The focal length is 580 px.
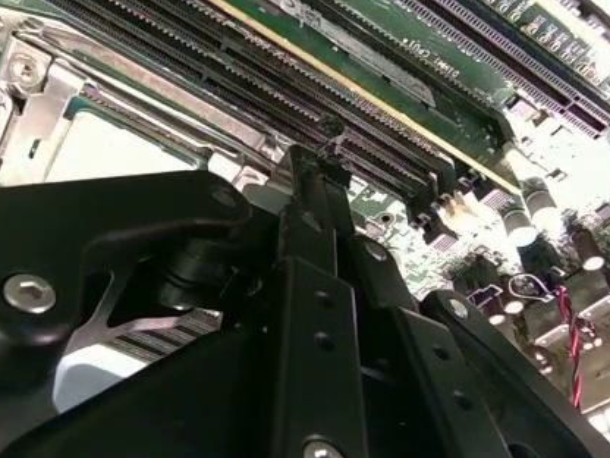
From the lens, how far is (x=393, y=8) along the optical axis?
0.466 feet

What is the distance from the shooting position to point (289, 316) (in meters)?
0.085

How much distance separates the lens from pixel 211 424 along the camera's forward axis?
2.77 inches

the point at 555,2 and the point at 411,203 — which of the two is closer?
the point at 555,2

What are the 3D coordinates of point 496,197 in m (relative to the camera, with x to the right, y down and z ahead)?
(0.051, -0.008, 0.158)

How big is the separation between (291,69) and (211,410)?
0.336 feet

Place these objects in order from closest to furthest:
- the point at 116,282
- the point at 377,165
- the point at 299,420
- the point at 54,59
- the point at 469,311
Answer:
1. the point at 299,420
2. the point at 116,282
3. the point at 469,311
4. the point at 54,59
5. the point at 377,165

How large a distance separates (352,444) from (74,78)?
0.122 meters

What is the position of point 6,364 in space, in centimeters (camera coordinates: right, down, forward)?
(-3.5, 1.6, 6.6)

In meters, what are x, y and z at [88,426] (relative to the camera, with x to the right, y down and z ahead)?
(-0.024, 0.022, 0.062)

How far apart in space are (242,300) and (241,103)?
6.7 cm

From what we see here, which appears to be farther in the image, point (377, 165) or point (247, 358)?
point (377, 165)

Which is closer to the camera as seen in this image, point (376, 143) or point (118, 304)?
point (118, 304)

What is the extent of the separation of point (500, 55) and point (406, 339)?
0.263 ft

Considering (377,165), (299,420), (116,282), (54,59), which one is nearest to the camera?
(299,420)

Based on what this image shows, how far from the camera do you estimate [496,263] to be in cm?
20.0

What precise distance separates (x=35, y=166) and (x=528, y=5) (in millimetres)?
141

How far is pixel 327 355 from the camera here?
8.1 cm

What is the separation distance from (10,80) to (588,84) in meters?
0.152

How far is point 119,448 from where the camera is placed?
62 millimetres

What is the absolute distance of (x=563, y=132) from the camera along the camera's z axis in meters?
0.165

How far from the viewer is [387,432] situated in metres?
0.084

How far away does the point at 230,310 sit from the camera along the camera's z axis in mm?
111
